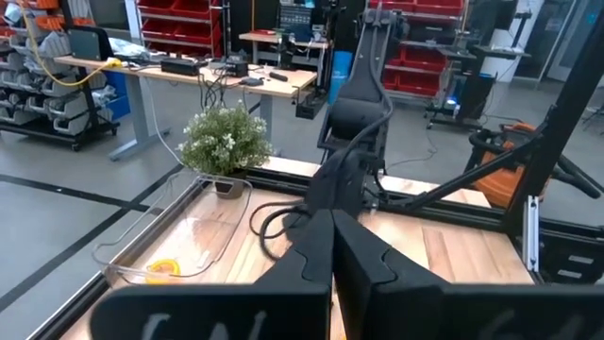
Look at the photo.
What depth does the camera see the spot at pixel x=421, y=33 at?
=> About 3.920 m from the camera.
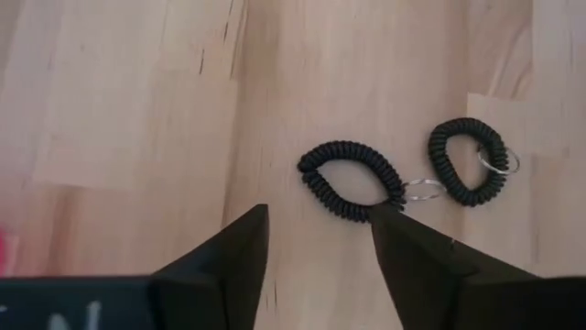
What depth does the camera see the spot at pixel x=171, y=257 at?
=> About 0.148 m from the camera.
